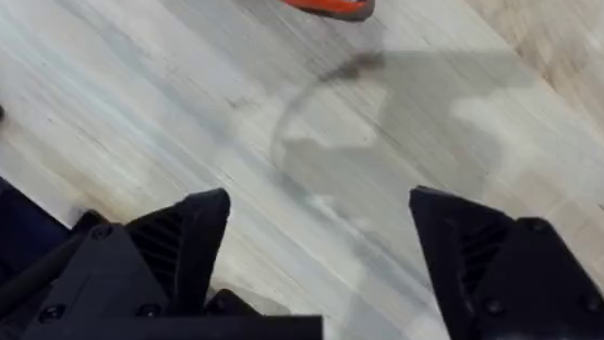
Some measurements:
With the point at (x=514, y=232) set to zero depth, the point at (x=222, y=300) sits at 327 millimeters.
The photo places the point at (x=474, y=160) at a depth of 381 millimeters.
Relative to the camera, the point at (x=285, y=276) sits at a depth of 442 millimeters.
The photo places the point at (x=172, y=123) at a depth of 410 millimeters.
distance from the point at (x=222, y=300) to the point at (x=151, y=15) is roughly 305 millimeters
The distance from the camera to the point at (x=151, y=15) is 384 millimeters.
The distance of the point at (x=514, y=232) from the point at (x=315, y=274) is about 331 millimeters.
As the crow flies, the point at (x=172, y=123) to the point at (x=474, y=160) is 302 millimeters.
